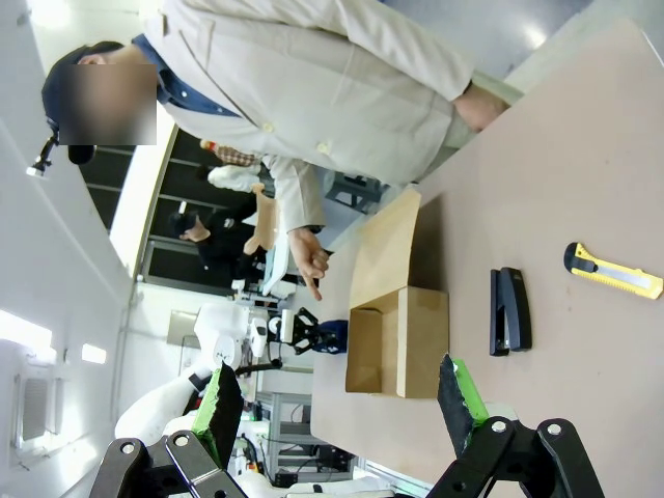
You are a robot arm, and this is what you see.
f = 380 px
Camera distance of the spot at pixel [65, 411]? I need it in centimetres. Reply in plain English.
The spot at pixel [65, 411] appears at a camera distance of 267.2 cm.
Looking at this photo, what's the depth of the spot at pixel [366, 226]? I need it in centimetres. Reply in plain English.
The depth of the spot at pixel [366, 226] is 85.8 cm.
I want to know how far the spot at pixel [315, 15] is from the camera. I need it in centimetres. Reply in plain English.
From the lens, the spot at pixel [315, 15] is about 52.7 cm away.
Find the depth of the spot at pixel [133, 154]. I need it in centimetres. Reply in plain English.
The distance between the camera and the spot at pixel [133, 154] comes out to 580.4 cm.
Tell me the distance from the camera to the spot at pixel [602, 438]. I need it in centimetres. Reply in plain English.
The spot at pixel [602, 438] is at a depth of 30.4 cm.
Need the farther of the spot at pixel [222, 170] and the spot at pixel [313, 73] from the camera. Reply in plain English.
Comparing the spot at pixel [313, 73] and the spot at pixel [222, 170], the more distant object is the spot at pixel [222, 170].
